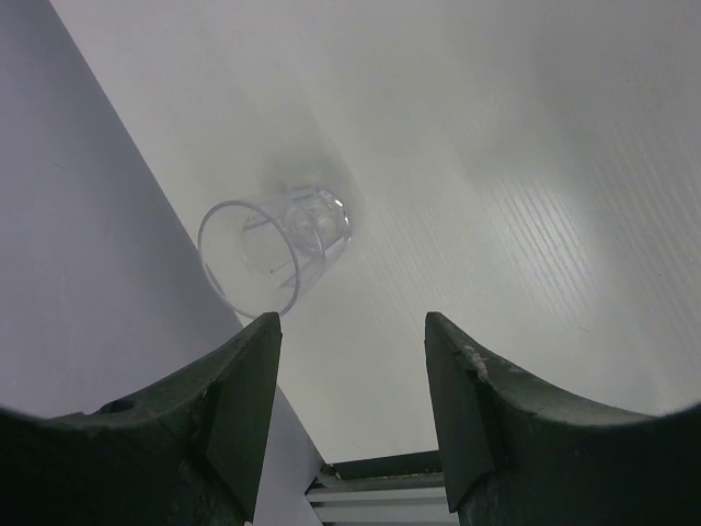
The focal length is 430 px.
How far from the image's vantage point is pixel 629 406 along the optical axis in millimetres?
290

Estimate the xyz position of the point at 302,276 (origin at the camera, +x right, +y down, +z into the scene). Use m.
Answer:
(-0.045, 0.012, 0.351)

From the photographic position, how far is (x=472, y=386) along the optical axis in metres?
0.086

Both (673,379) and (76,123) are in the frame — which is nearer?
(673,379)

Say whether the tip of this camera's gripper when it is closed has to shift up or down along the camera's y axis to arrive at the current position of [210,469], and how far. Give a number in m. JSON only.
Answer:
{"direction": "down", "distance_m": 0.018}

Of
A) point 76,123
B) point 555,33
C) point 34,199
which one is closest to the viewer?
point 555,33

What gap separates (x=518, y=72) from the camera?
249 mm

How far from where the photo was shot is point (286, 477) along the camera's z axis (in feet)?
1.593

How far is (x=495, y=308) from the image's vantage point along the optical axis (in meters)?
0.309

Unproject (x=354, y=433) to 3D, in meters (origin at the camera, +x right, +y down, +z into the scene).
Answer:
(-0.003, 0.170, 0.423)

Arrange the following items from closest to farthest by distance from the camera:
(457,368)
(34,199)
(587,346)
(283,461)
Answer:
(457,368) → (587,346) → (34,199) → (283,461)

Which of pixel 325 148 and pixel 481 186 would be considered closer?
pixel 481 186

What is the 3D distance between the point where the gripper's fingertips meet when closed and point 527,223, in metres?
0.177

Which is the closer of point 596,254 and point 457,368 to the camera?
point 457,368

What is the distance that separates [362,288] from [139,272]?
23.8cm

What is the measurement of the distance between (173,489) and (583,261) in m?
0.271

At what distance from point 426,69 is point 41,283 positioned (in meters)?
0.358

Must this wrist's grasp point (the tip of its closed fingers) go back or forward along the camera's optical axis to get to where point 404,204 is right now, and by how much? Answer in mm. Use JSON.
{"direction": "forward", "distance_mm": 163}

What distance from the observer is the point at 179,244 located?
0.474 metres

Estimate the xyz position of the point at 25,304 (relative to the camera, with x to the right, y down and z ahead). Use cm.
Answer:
(-27.5, 3.5, 35.0)

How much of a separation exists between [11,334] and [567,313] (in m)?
0.421

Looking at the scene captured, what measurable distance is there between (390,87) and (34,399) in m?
0.362

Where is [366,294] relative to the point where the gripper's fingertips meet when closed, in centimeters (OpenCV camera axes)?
(1.0, 0.7, 20.6)

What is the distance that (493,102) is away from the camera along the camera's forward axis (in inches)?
10.28

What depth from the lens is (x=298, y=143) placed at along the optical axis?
0.333 m

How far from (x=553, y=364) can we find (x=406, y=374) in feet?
0.389

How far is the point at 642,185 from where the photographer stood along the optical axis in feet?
0.792
